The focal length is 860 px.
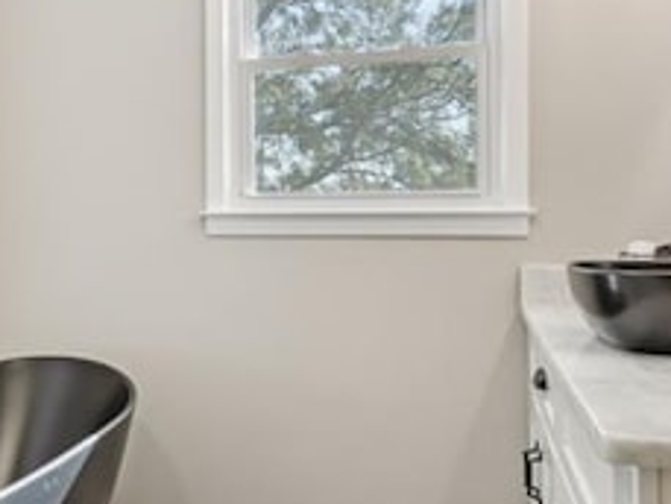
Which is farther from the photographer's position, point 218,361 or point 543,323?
point 218,361

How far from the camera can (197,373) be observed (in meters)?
2.86

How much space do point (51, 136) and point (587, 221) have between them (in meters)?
1.73

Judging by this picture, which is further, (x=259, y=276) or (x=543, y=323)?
(x=259, y=276)

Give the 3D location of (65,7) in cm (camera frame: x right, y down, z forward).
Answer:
(-95, -87, 288)

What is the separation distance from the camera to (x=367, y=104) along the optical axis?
285 centimetres

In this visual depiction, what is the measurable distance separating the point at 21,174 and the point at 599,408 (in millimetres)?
2295

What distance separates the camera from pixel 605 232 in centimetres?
268

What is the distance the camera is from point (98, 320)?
2.91m

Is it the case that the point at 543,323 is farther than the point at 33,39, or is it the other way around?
the point at 33,39

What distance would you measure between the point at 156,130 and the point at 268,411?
1.00 meters

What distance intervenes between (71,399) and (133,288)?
0.48 metres

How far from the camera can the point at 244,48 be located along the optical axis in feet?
9.44

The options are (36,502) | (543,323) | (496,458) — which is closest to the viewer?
(36,502)

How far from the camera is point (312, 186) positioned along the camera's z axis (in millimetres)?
2863

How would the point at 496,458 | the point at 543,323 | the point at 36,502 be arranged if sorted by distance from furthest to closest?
the point at 496,458 → the point at 543,323 → the point at 36,502

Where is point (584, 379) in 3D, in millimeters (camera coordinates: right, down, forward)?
(352, 187, 1430)

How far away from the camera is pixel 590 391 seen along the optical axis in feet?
4.37

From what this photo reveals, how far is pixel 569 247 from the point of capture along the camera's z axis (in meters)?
2.69

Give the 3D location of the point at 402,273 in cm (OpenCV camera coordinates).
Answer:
(18, 6, 276)

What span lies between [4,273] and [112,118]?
0.70 m

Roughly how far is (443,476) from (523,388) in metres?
0.35

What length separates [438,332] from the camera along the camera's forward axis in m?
2.75
